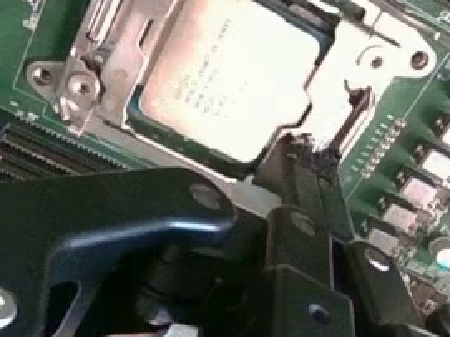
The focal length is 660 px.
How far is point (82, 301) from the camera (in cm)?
9.9
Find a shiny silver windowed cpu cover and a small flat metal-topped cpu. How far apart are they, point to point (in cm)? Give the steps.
Shiny silver windowed cpu cover: pixel (102, 27), depth ≈ 17.8 cm
Small flat metal-topped cpu: pixel (223, 60), depth ≈ 18.1 cm
Difference in the image plane ≈ 3.4 cm
Depth difference = 18.1 - 17.8 = 0.3 cm
Distance = √(difference in the image plane² + depth difference²) = √(3.4² + 0.3²) = 3.4 cm
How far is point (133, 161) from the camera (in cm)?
20.8
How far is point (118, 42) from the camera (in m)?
0.18
